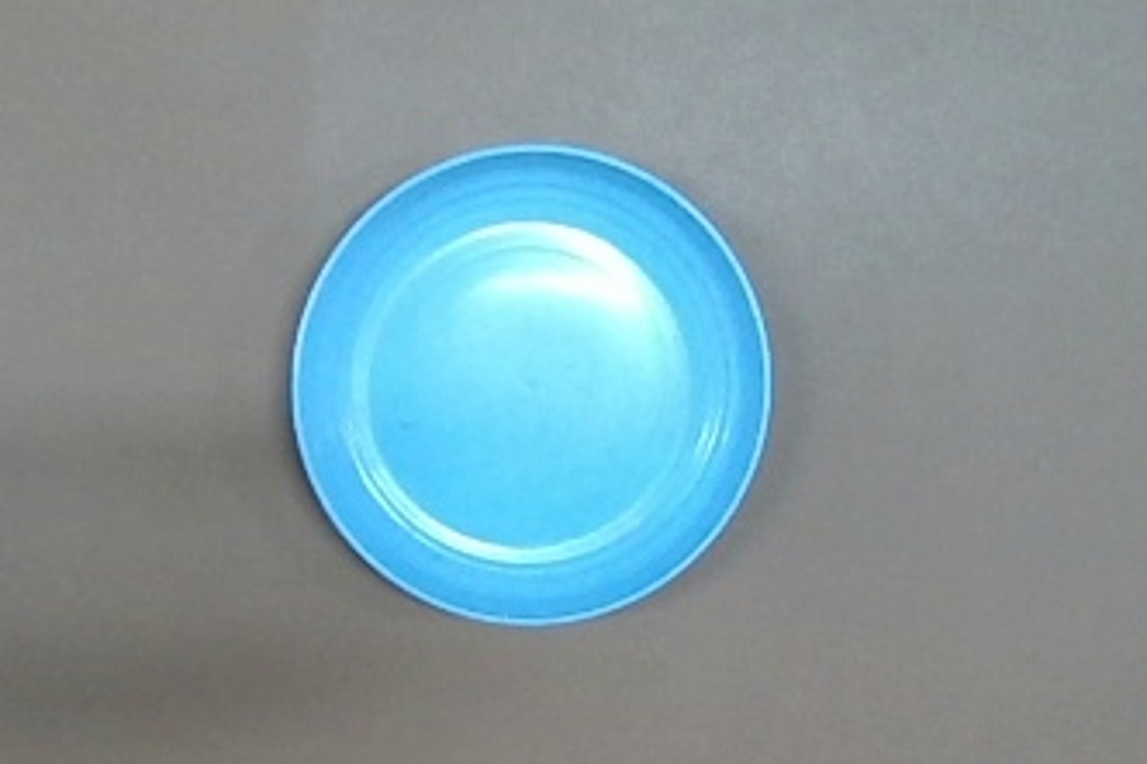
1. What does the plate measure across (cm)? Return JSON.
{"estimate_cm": 19.7}
